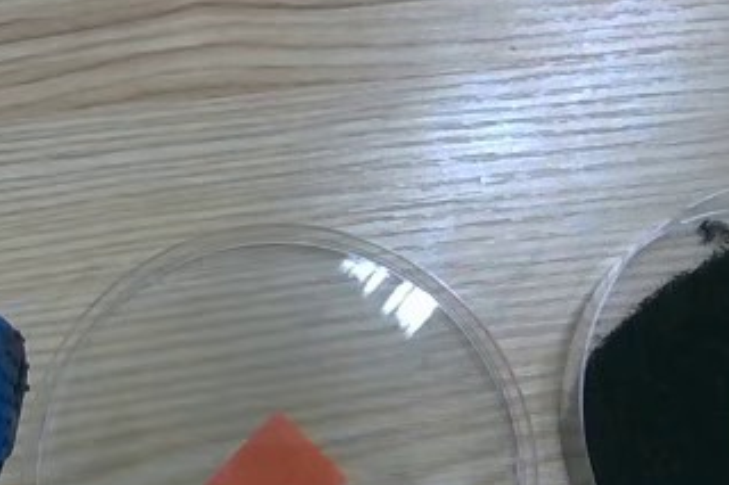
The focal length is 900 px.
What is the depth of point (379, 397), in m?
0.173
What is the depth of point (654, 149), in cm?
18.3
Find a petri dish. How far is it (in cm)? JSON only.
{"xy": [242, 329], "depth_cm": 17.4}
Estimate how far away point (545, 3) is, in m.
0.188
